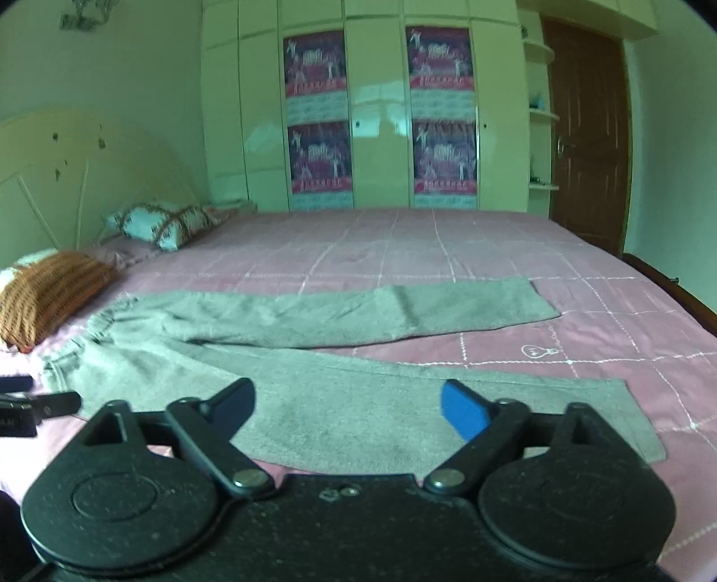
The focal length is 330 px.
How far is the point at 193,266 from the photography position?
2.850 ft

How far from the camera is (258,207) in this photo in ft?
6.91

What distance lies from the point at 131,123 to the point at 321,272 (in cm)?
141.8

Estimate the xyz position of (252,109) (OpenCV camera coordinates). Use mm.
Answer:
(-635, -1257, 1814)

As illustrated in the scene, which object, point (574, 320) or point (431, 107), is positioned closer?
point (574, 320)

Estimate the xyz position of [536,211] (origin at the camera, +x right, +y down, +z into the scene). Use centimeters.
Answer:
(137.3, -69.8, 215.7)

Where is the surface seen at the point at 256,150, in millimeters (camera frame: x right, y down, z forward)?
(-615, -999, 1942)

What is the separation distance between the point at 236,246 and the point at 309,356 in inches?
27.74

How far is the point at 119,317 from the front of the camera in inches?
22.11

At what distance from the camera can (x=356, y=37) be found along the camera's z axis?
153.4 cm

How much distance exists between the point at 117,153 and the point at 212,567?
1.75 metres

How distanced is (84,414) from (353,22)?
7.270ft

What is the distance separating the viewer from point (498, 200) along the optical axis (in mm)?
1884

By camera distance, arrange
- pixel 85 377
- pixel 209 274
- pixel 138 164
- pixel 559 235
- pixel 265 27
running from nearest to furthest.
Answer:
1. pixel 85 377
2. pixel 209 274
3. pixel 559 235
4. pixel 138 164
5. pixel 265 27

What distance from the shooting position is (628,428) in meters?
0.25

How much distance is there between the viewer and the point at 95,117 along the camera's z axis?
98.0 cm

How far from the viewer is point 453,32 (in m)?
1.43

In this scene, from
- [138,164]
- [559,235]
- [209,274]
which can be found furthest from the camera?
[138,164]

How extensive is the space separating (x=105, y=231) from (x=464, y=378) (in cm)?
153.0

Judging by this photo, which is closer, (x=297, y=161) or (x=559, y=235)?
(x=559, y=235)

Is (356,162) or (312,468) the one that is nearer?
(312,468)

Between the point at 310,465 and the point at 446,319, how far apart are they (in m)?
0.34

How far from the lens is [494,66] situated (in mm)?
1496
